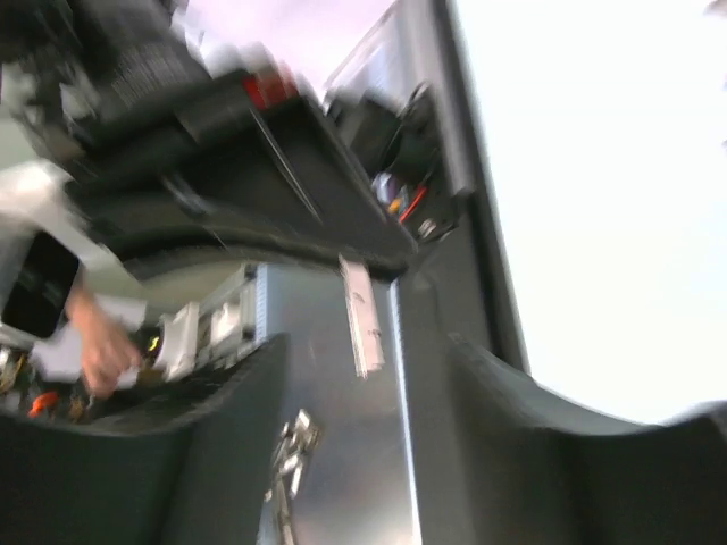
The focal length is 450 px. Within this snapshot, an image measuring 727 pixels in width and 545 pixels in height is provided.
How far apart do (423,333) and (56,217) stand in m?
0.377

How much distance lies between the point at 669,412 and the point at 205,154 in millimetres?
324

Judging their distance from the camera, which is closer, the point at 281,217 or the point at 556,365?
the point at 281,217

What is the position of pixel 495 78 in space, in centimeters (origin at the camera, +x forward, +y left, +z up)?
(47.1, -13.6, 21.0)

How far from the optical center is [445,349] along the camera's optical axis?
460 millimetres

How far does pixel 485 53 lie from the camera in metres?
0.490

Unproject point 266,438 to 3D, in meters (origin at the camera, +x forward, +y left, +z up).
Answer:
(0.111, 0.026, -0.041)

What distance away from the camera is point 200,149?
17.1cm

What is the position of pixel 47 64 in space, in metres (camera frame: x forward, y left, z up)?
(0.180, 0.132, 0.087)

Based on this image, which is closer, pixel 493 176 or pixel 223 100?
pixel 223 100

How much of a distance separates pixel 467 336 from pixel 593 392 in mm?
131

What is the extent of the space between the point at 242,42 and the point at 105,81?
62.0 centimetres

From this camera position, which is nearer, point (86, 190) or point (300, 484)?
point (86, 190)

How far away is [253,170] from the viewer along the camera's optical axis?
0.174m

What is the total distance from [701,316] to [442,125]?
1.060ft

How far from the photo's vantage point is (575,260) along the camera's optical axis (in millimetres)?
366

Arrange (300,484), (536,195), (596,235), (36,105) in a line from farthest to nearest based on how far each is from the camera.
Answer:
(300,484) → (536,195) → (596,235) → (36,105)

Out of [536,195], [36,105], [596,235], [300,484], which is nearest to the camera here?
[36,105]

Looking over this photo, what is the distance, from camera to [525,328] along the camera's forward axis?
15.46 inches

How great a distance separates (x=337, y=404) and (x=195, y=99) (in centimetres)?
49.0

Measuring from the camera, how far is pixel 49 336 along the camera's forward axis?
0.611 ft

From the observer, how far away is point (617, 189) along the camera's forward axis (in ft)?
1.142

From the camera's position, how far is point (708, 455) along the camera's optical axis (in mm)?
36
